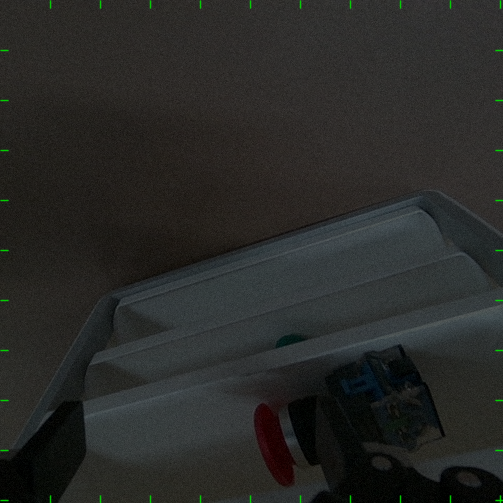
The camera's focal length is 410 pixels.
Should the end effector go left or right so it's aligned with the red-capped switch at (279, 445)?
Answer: right
